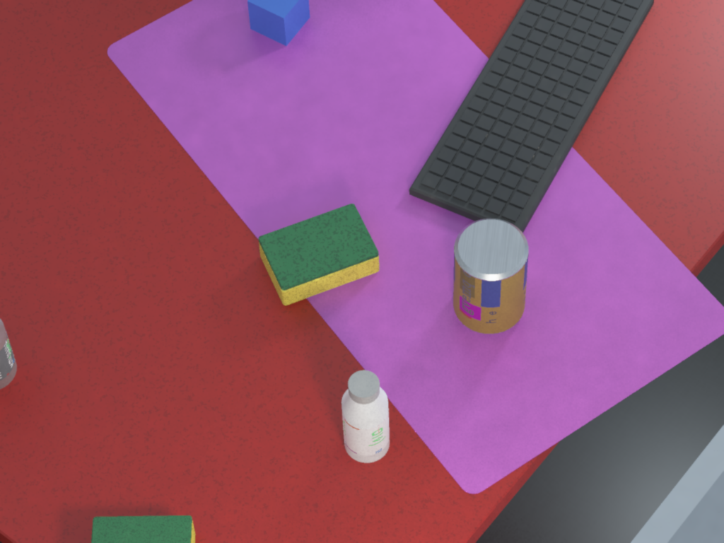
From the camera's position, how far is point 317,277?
2.186 m

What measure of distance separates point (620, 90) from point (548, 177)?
0.507ft

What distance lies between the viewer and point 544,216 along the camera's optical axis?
7.411 feet

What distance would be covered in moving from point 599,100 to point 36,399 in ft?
2.284

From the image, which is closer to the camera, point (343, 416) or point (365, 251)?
point (343, 416)

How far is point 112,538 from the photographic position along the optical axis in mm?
2026

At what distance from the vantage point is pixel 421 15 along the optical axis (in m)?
2.414

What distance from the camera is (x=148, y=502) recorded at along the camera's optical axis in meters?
2.088

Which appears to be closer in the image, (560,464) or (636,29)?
(636,29)

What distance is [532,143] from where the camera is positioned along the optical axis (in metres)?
2.291

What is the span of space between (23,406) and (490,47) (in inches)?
26.19

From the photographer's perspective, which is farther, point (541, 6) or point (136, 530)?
point (541, 6)

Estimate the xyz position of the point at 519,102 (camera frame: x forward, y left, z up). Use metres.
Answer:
(2.321, -0.172, 0.184)

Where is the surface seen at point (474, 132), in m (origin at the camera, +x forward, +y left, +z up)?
(2.301, -0.121, 0.150)

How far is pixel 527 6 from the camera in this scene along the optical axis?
239.9 centimetres

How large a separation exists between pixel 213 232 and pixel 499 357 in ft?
1.110

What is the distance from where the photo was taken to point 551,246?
7.343 feet
